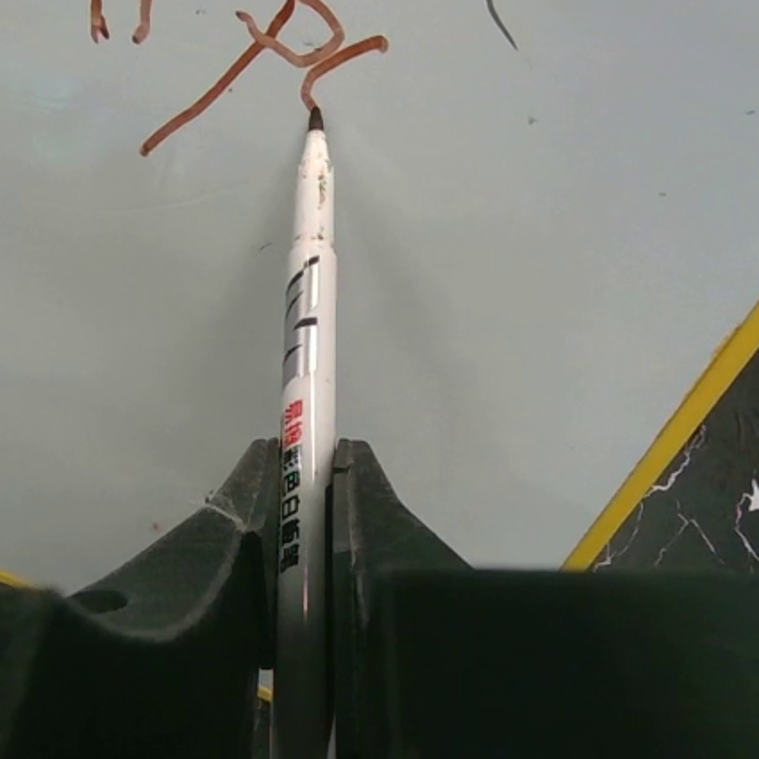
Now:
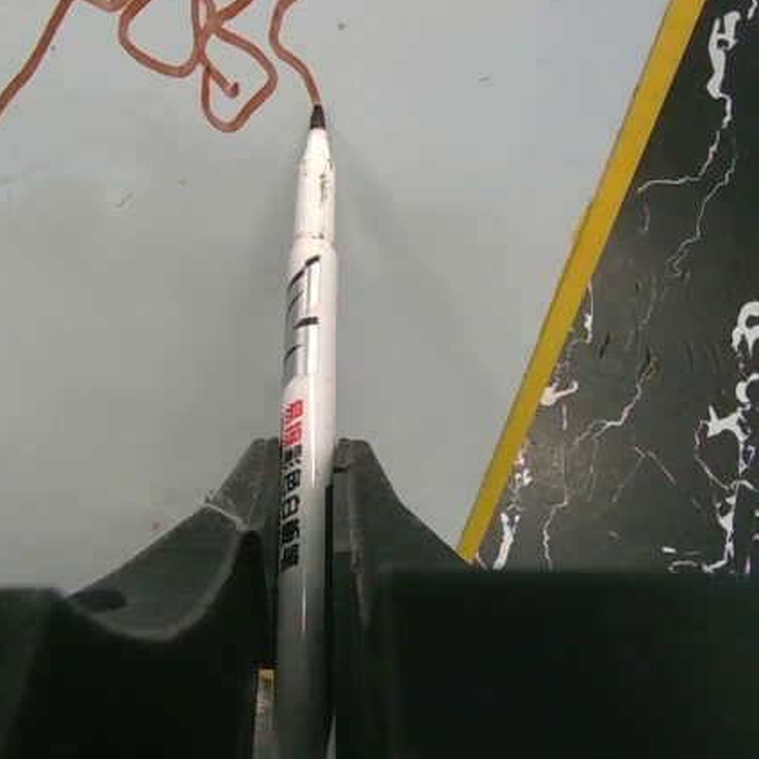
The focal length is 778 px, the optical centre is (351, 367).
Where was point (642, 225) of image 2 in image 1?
hidden
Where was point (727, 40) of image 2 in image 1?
out of view
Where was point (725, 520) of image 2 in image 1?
out of view
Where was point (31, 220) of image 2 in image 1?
[171, 248]
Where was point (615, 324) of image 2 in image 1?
hidden
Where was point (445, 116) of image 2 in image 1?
[626, 205]
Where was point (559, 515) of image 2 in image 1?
hidden
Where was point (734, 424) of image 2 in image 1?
out of view
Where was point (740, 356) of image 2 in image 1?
out of view
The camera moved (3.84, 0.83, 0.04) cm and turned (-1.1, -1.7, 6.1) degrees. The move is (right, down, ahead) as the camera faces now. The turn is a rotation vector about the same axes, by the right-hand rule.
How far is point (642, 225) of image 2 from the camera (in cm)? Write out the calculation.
In image 1: hidden, so can't triangulate
Estimated depth ≈ 37.4 cm
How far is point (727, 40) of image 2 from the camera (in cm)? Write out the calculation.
In image 1: out of view, so can't triangulate
Estimated depth ≈ 39.8 cm
